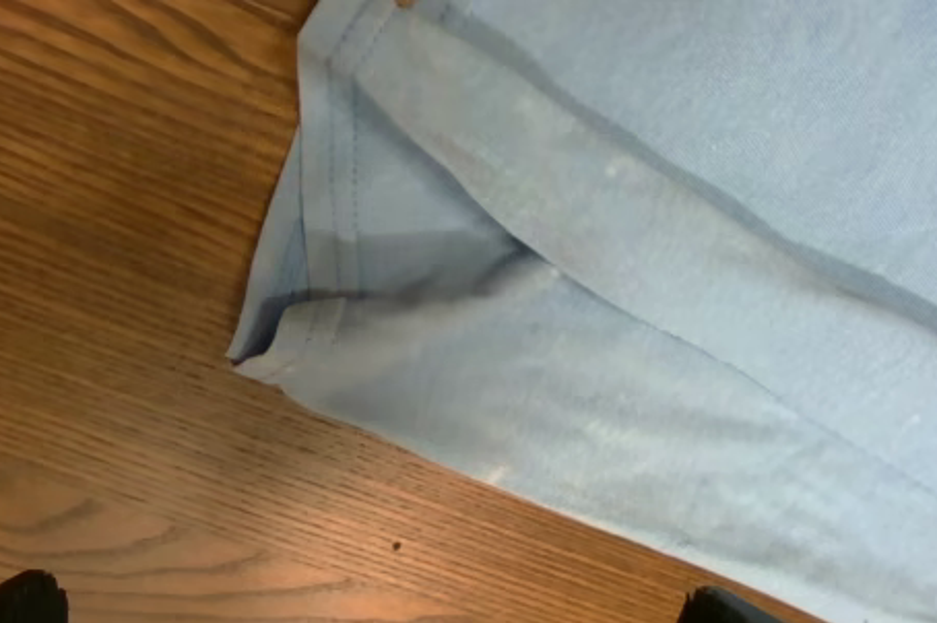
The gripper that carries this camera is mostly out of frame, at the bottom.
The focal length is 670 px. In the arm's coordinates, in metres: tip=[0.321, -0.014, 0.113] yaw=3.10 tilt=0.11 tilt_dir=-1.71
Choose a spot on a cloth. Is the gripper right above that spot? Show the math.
Cloth: at (642, 275)
Where the gripper would land: (369, 351)
Gap right in the picture ≈ 0.080 m
Gap up in the picture ≈ 0.025 m
Picture right, in the arm's axes = (cos(yaw), sin(yaw)) = (cos(3.10), sin(3.10)) = (-0.999, 0.042)
Picture up, in the arm's axes = (-sin(yaw), cos(yaw)) = (-0.042, -0.999)
Move = gap right * picture right + gap up * picture up = 0.080 * (-0.999, 0.042) + 0.025 * (-0.042, -0.999) = (-0.081, -0.022) m
Goal = tip + move = (0.321, -0.014) + (-0.081, -0.022) = (0.240, -0.036) m
Distance to move = sqrt((-0.081)^2 + (-0.022)^2) = 0.084 m
Lined up (within 0.02 m)? 0.084 >= 0.02, so no
